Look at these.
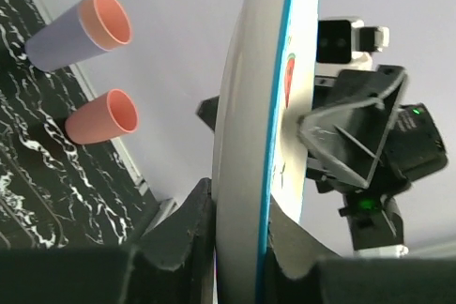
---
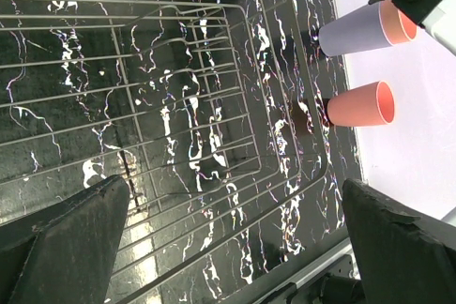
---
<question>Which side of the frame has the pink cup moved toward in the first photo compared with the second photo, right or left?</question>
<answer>Left.</answer>
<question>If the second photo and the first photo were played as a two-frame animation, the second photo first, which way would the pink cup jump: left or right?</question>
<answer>Left.</answer>
